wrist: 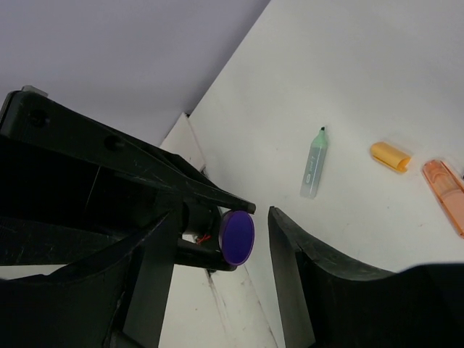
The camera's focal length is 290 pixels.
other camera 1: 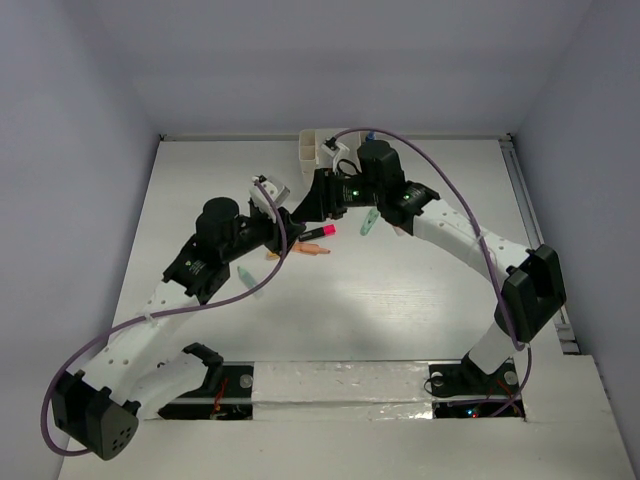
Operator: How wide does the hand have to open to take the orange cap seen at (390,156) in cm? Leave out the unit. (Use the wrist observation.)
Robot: 2.3
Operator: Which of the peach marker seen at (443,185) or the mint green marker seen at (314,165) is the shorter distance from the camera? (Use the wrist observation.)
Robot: peach marker
